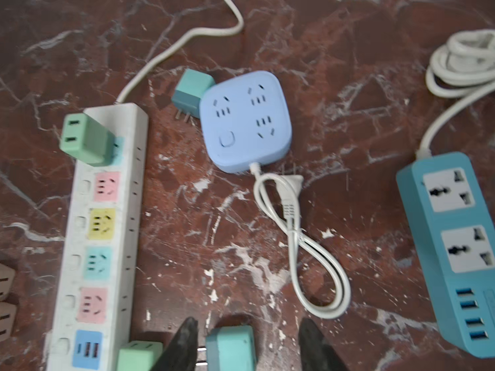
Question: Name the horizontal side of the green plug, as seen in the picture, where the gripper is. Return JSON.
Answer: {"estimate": "right"}

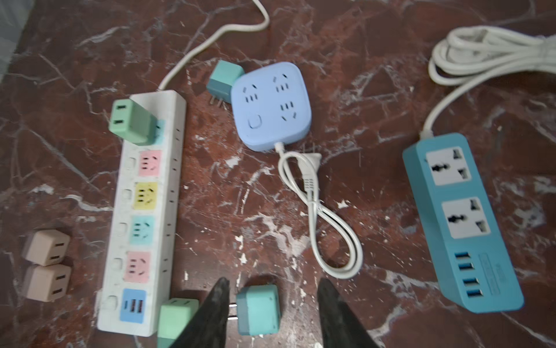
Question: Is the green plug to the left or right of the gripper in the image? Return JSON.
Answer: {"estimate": "left"}

